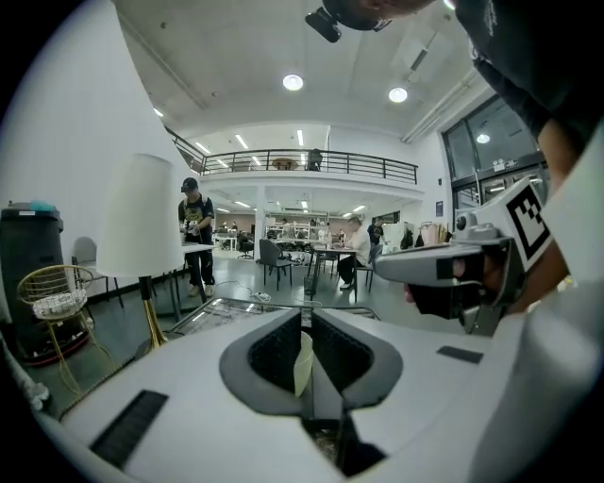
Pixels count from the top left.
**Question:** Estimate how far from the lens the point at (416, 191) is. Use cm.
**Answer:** 382.9 cm

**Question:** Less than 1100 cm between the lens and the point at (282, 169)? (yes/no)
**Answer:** Yes

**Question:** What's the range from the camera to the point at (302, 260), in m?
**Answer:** 3.990 m

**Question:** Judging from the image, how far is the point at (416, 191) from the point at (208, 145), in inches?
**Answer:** 368.8 in

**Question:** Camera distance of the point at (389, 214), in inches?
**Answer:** 249.9 in

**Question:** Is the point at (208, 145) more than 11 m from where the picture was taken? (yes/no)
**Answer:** No

